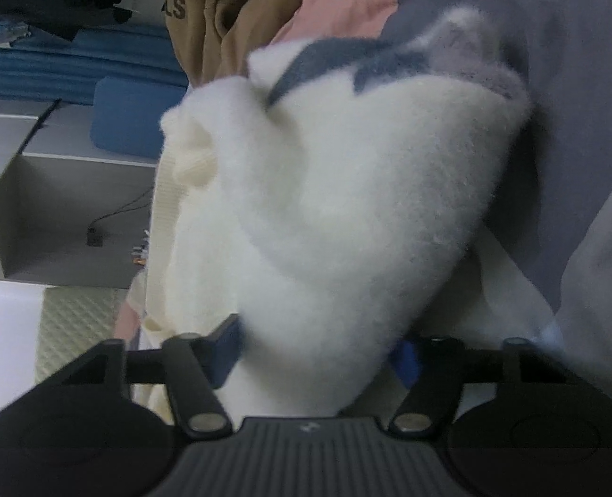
The distance between the lens and the tan garment @ (230, 7) is 14.2 inches.
The distance between the lens and the spot at pixel (55, 17) is 36.9 inches.
The distance between the lens and the spot at pixel (97, 215) is 63.7 inches.
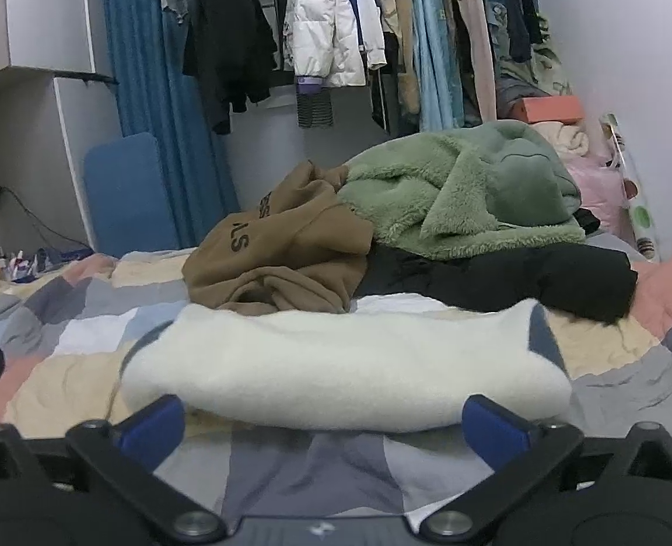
The distance between the lens and the spot at pixel (590, 145) is 73.6 inches.
The distance between the lens and the patchwork bed @ (44, 378) is 24.4 inches.
The distance between the lens and the spot at pixel (59, 79) is 58.5 inches.
